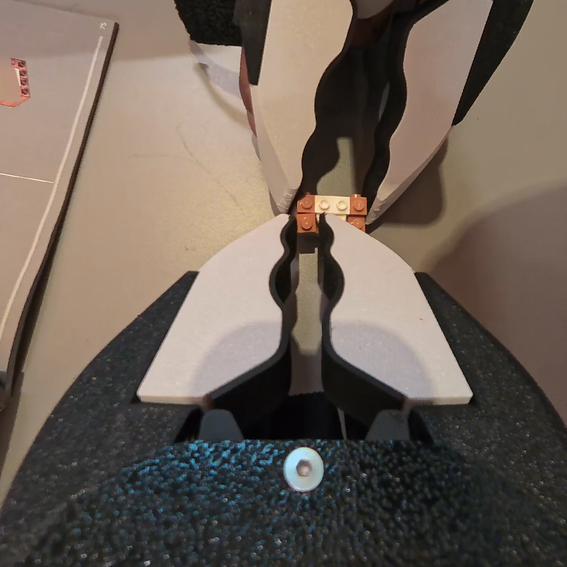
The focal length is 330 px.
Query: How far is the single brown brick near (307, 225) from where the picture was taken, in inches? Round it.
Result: Looks like 5 in.
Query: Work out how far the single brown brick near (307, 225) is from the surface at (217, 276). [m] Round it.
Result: 0.06 m
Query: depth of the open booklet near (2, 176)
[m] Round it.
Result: It's 0.16 m away.
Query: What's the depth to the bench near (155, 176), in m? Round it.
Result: It's about 0.17 m away.
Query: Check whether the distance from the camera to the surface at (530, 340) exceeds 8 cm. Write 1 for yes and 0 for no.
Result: 1
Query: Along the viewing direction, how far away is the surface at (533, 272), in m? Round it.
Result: Depth: 0.17 m.
